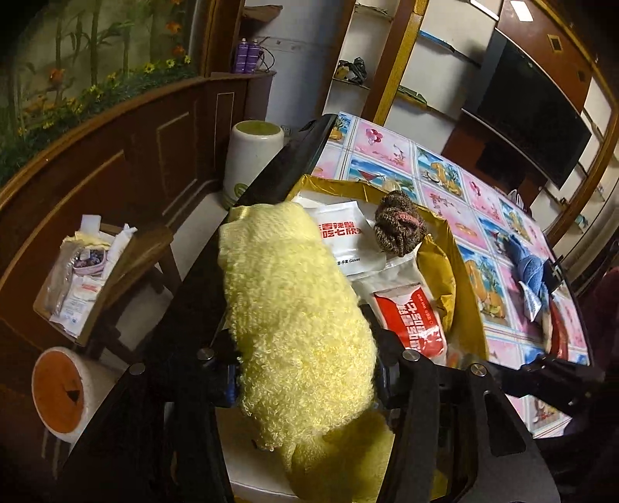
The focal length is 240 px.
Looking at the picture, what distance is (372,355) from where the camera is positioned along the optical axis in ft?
0.252

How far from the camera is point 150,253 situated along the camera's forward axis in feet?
1.593

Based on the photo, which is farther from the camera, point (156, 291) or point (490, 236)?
point (156, 291)

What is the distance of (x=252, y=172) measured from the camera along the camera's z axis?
43.68 inches

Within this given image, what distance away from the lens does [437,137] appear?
1.323m

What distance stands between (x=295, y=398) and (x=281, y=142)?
1180 mm

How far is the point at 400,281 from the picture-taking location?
0.179 m

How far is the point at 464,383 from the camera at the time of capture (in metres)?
0.061

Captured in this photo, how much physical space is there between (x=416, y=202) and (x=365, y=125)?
0.793 ft

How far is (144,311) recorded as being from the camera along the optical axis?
78.6 centimetres

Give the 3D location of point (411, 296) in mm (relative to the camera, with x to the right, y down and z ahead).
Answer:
(78, 33, 164)

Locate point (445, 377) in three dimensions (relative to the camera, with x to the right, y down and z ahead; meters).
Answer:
(0.050, 0.045, 0.068)

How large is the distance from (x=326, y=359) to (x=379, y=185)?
330mm

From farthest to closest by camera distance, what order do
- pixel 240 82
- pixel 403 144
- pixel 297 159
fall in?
pixel 240 82, pixel 403 144, pixel 297 159

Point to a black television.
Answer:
[530, 128]

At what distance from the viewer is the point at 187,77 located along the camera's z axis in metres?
0.746

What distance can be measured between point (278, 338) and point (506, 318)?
324 millimetres

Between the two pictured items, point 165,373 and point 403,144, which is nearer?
point 165,373
